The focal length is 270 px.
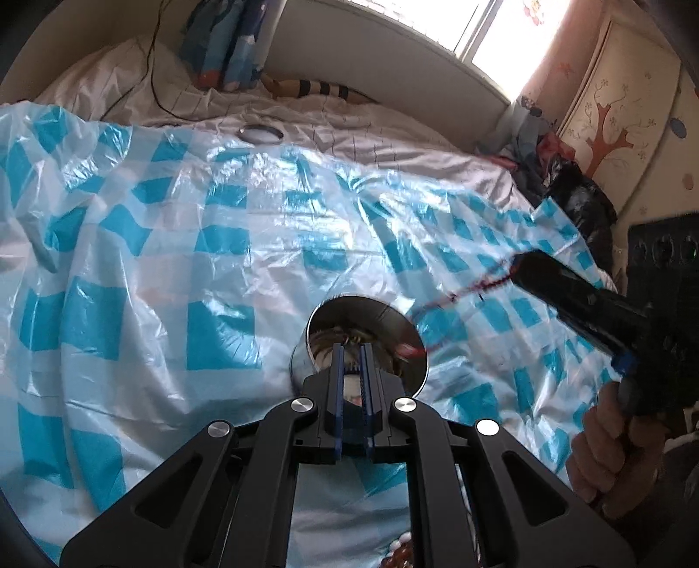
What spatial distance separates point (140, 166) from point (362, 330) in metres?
0.400

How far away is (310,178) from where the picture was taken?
426 mm

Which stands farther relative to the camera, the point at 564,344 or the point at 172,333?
the point at 564,344

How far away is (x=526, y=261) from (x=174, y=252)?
0.861 ft

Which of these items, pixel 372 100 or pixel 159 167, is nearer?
pixel 159 167

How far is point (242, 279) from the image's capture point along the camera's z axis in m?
0.224

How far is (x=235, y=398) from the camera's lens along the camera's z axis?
16.2 centimetres

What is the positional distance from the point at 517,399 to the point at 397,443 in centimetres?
28.3

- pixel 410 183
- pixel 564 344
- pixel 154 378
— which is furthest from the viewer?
pixel 410 183

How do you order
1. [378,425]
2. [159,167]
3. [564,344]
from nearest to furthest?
[378,425] → [159,167] → [564,344]

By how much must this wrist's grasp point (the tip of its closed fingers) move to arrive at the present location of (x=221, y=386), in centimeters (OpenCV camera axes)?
(-8.6, 3.5, 3.1)

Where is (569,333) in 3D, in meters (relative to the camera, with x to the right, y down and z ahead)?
(0.455, 0.100, 0.406)

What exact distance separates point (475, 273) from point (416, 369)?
0.257 metres

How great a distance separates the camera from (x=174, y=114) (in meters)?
0.420

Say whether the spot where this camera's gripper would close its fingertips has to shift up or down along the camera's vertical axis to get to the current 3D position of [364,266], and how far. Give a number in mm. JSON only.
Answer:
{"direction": "up", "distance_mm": 56}

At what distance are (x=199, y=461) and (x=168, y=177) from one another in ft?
1.224

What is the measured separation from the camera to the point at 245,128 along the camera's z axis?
1.621ft

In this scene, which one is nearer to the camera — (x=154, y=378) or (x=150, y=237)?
(x=154, y=378)

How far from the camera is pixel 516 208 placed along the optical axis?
2.496 ft

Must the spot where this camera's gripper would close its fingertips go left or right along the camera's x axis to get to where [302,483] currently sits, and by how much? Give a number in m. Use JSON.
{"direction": "left", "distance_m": 0.030}

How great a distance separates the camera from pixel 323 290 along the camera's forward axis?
0.272 m

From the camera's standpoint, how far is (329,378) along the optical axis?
3.83 inches

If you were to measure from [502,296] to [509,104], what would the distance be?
124.6 centimetres

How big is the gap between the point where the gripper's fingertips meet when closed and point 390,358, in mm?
111

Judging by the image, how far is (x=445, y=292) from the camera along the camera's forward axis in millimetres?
321

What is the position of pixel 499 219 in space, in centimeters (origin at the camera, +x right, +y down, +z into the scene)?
(42.2, -18.2, 64.8)

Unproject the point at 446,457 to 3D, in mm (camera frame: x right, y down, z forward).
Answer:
(26, 45, 56)
